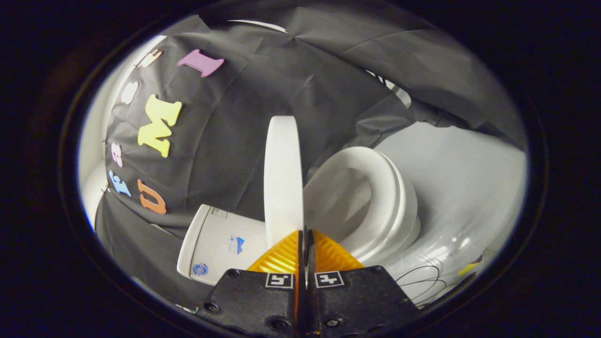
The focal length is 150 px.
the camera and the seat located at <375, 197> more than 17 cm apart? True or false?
True
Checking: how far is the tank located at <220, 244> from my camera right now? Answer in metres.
0.384 m
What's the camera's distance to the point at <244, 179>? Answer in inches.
38.1 in
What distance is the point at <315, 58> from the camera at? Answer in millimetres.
595 mm
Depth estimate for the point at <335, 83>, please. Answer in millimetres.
716 mm
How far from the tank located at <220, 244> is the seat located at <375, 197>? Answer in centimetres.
48.2 cm
